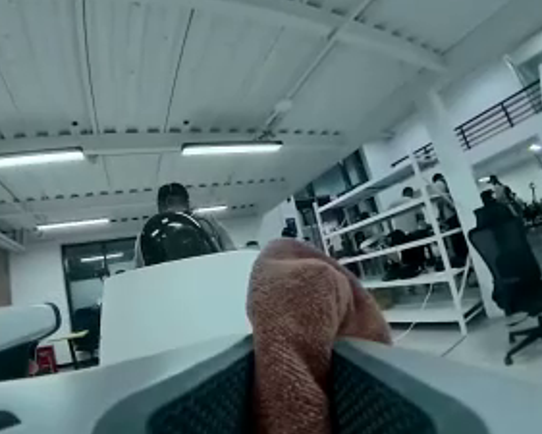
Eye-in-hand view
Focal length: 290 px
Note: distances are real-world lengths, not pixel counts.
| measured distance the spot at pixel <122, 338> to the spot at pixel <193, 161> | 4.19 m |
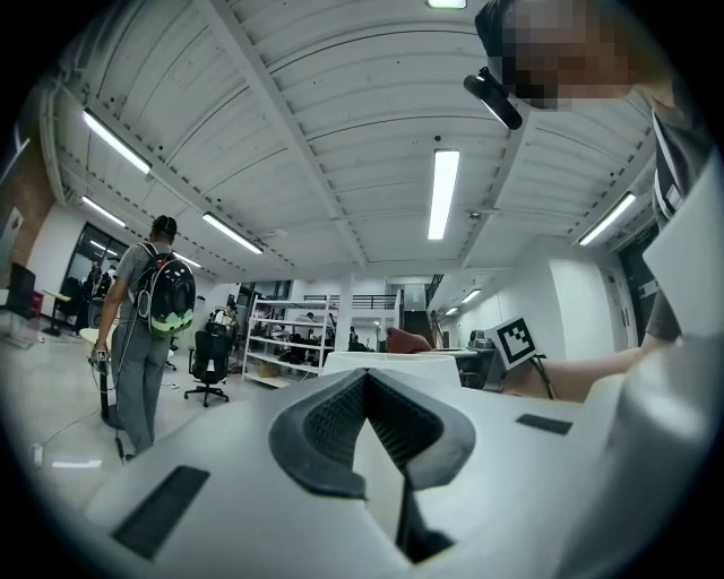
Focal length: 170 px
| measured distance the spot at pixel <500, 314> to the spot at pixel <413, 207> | 3.31 m |
